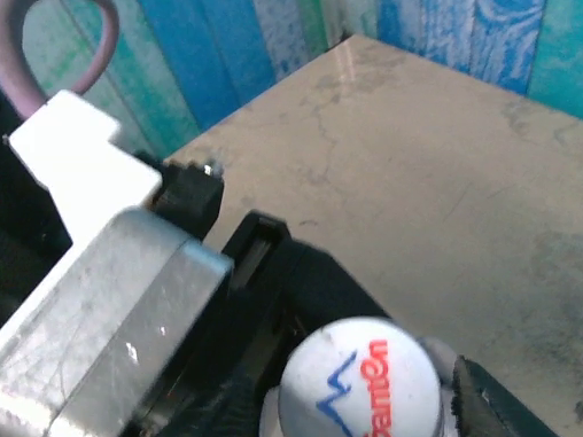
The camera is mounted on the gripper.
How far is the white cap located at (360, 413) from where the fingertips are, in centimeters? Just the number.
1.4
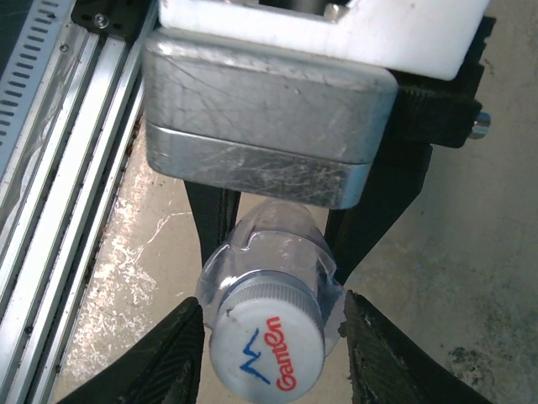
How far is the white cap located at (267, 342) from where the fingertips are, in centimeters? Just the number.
1.1
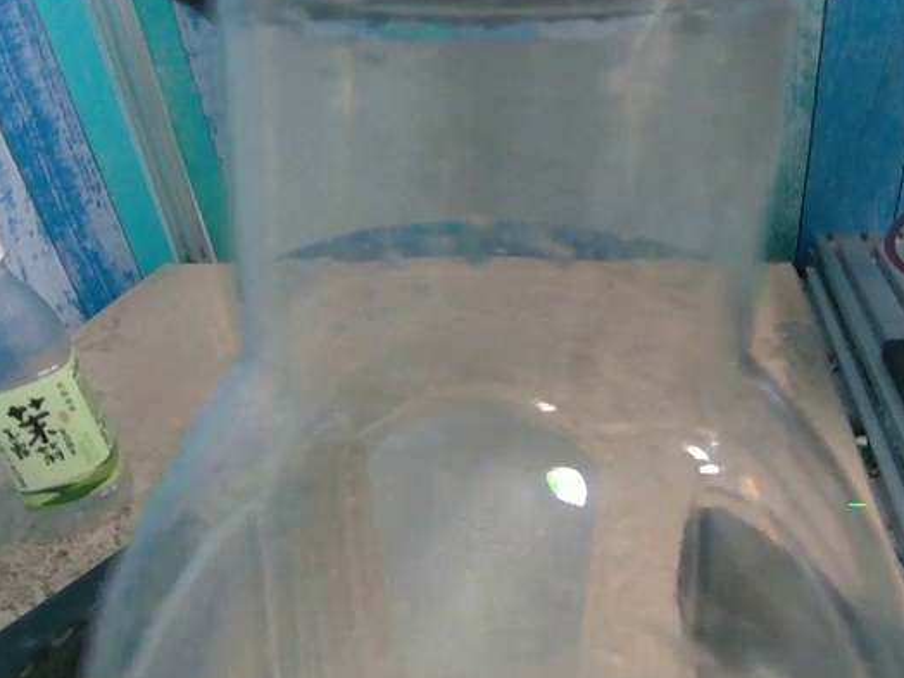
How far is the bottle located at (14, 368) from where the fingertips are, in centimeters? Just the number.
37.2
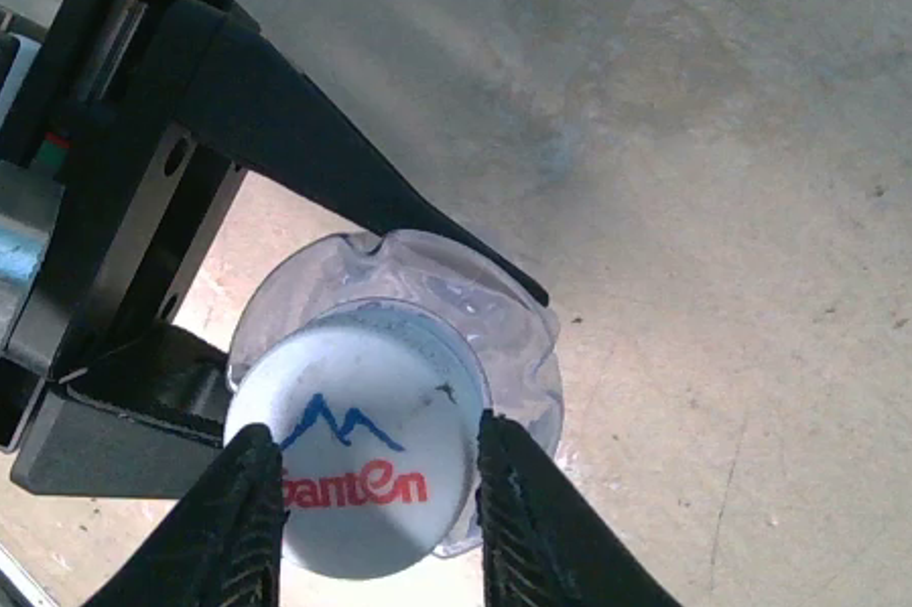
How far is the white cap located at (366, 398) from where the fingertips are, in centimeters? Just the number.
0.8
